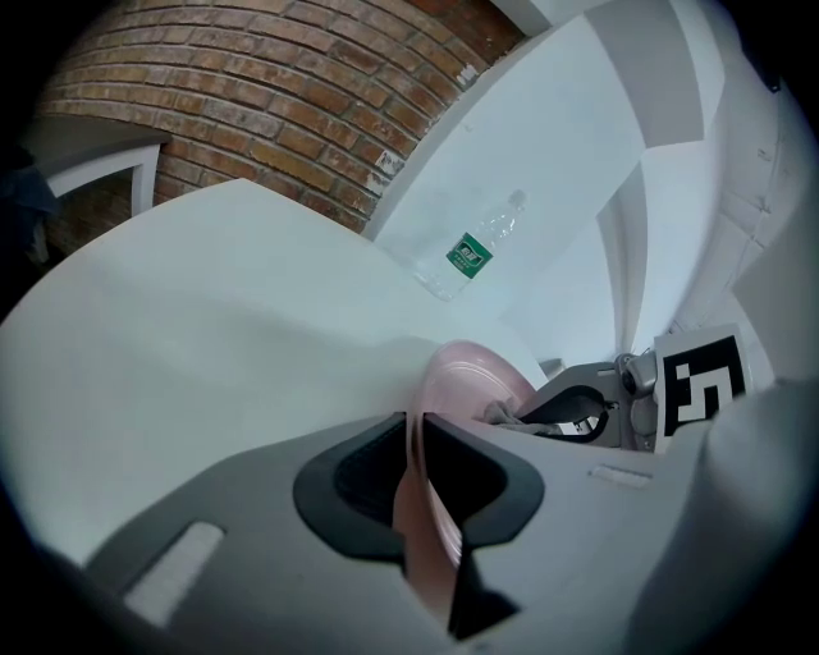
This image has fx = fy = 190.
Question: What does the green label located at x=467, y=256 measure across? Report lengths in cm. Format: JSON
Answer: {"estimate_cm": 5.8}

